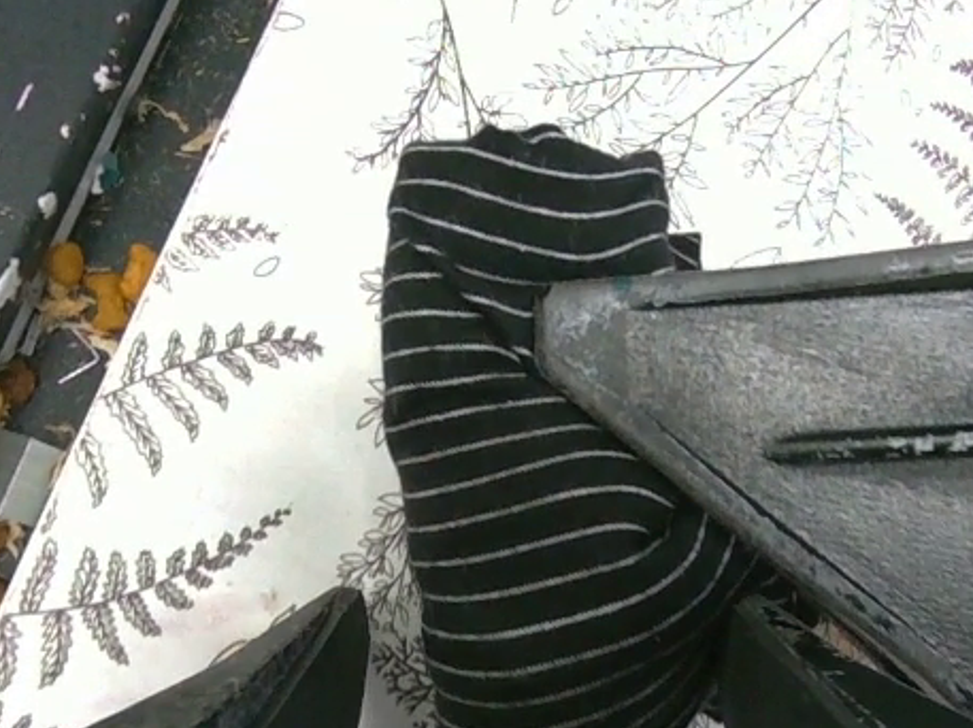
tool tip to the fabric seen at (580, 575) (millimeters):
27
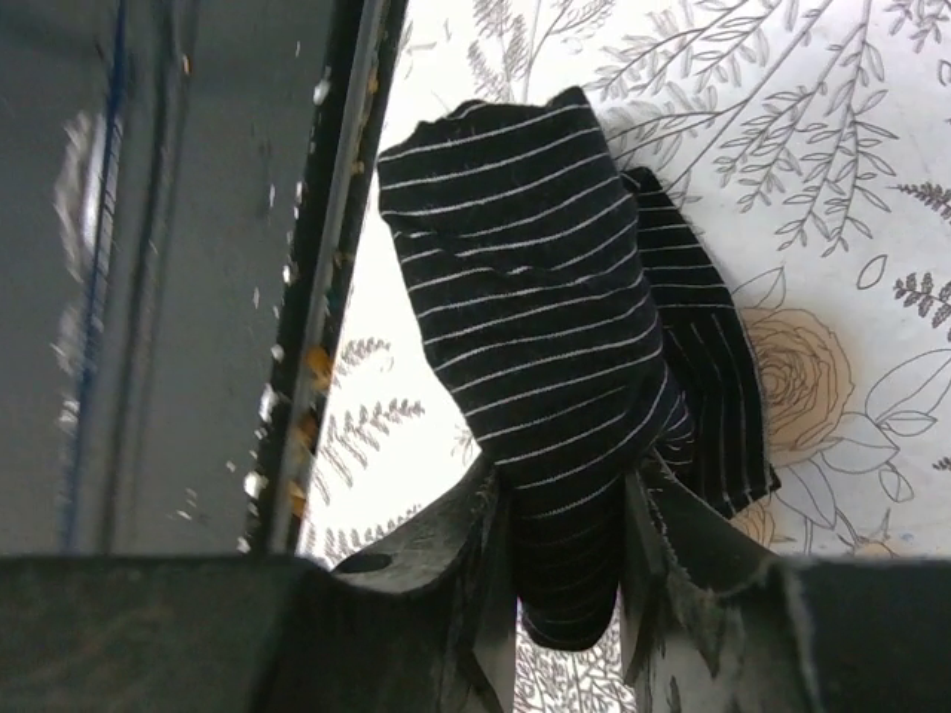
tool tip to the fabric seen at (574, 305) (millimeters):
47
